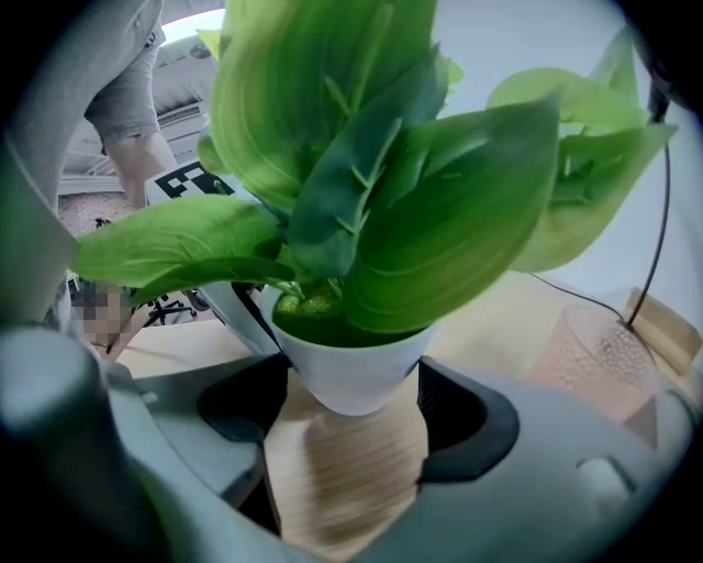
<question>Estimate how far the spot at pixel x=227, y=356 lies from the white pot at x=349, y=374 in the physical scene.</question>
<answer>approx. 17.6 cm</answer>
<question>Taking depth into account, what's the distance between the spot at pixel x=339, y=375 and the spot at pixel x=330, y=373?</question>
<answer>approx. 0.4 cm</answer>
<question>how far away is the spot at pixel x=497, y=341 from the camera in this shot</question>
<answer>approx. 16.3 cm</answer>
